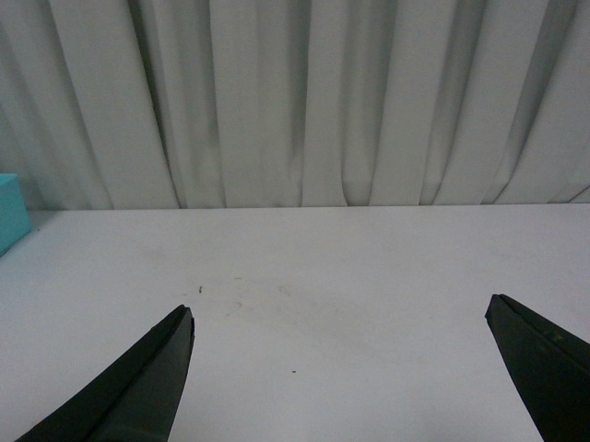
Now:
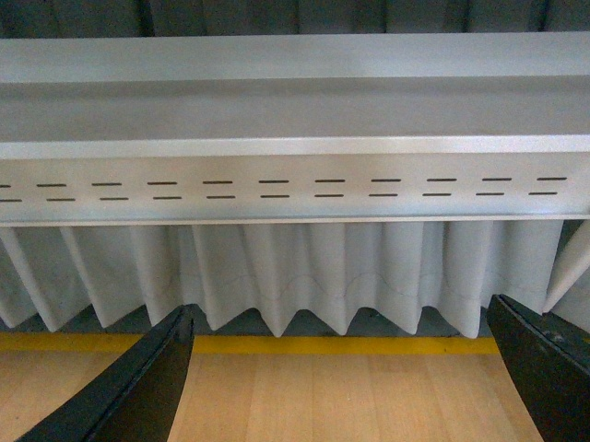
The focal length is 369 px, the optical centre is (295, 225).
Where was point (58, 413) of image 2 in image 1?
on the gripper
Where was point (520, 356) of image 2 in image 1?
on the gripper
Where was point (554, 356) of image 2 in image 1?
on the gripper
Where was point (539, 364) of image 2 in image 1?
on the gripper
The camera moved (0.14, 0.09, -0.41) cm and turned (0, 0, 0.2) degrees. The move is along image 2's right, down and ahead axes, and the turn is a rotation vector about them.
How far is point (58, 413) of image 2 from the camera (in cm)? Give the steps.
Same point in image 1: it moves with the camera, so can't triangulate
Depth by eye: about 6.4 cm
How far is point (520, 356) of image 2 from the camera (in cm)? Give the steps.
Same point in image 1: it moves with the camera, so can't triangulate
Depth by eye: about 8.6 cm
